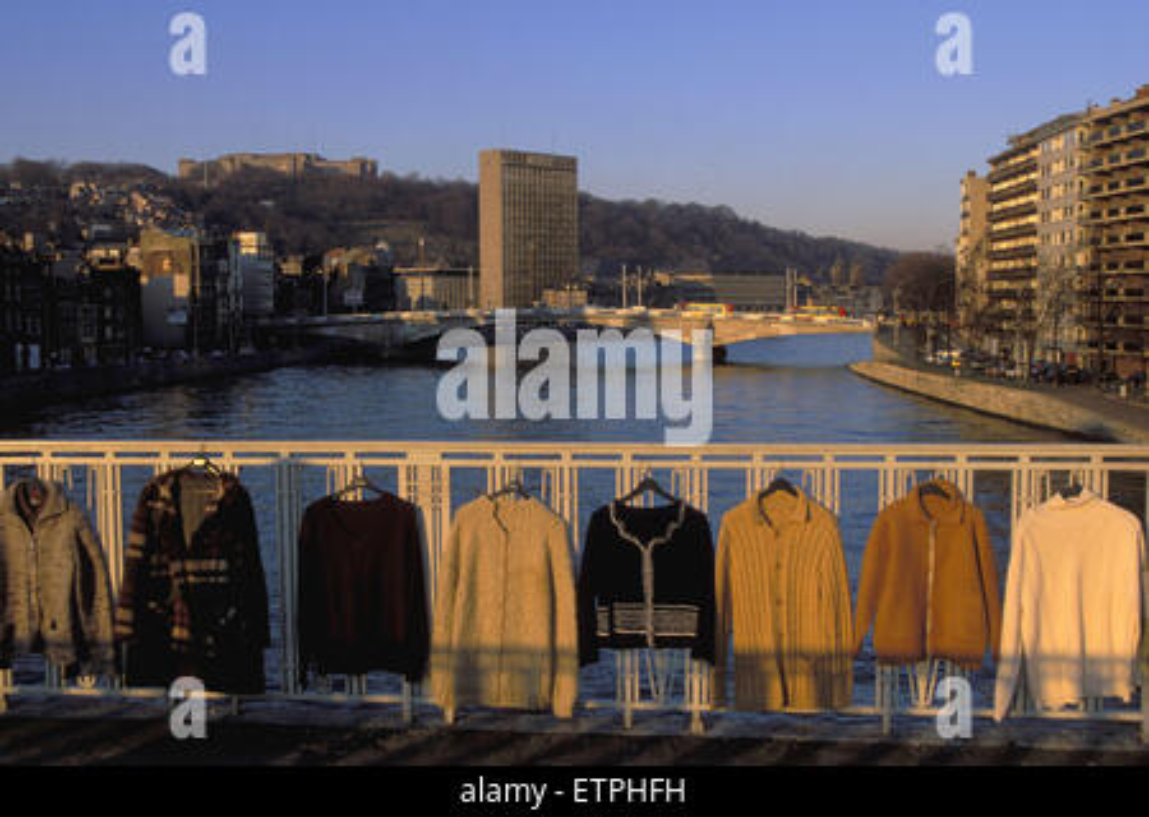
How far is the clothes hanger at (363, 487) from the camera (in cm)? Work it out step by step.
Edges: (335, 492), (385, 492)
True span ≈ 16.4 cm
Span in the image = 385 - 335 = 50 px
Focal length ≈ 1290 px
Distance = focal length * true span / span in the image = 1290 * 16.4 / 50 = 423.1 cm
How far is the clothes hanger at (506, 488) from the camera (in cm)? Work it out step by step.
Edges: (490, 499), (524, 482)
True span ≈ 11.9 cm
Span in the image = sqrt((524 - 490)^2 + (499 - 482)^2) = 38 px
Distance = focal length * true span / span in the image = 1290 * 11.9 / 38 = 404.0 cm
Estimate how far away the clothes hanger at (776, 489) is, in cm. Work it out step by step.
Edges: (757, 496), (797, 489)
True span ≈ 12.8 cm
Span in the image = sqrt((797 - 757)^2 + (496 - 489)^2) = 41 px
Distance = focal length * true span / span in the image = 1290 * 12.8 / 41 = 402.7 cm
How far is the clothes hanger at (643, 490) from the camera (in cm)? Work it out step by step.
Edges: (615, 500), (680, 499)
True span ≈ 20.8 cm
Span in the image = sqrt((680 - 615)^2 + (500 - 499)^2) = 65 px
Distance = focal length * true span / span in the image = 1290 * 20.8 / 65 = 412.8 cm
